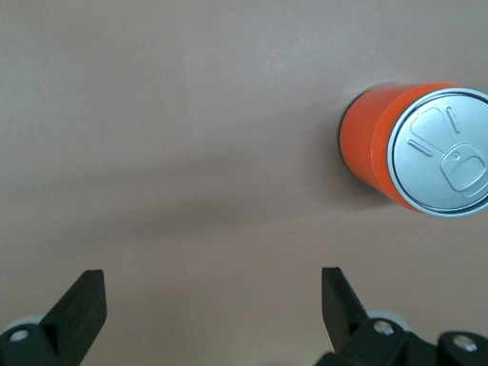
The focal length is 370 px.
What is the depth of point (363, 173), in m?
0.568
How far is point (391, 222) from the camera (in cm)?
68.1
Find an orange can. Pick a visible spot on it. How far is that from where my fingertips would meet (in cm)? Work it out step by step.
Where the fingertips would meet: at (214, 273), depth ≈ 16.4 cm
Orange can: at (438, 146), depth ≈ 45.9 cm
Forward = object depth − fingertip depth = 45.9 − 16.4 = 29.5 cm
Right of the fingertips ≈ 26.1 cm
Down from the fingertips ≈ -5.0 cm
Total distance = √(forward² + right² + down²) = √(29.5² + 26.1² + (-5.0)²) = 39.7 cm
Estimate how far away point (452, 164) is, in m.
0.461
